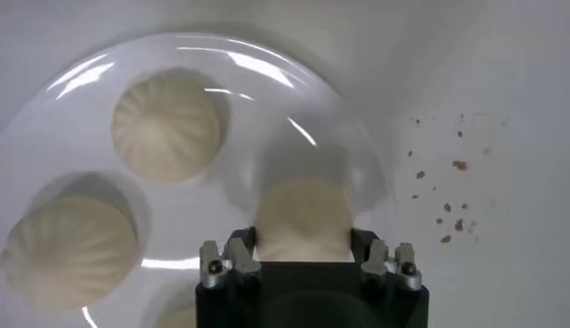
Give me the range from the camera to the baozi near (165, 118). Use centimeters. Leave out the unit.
20.5
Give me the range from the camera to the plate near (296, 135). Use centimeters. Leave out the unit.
25.4
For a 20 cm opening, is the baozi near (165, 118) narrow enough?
yes
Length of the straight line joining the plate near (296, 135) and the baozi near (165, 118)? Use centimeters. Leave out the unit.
10.5
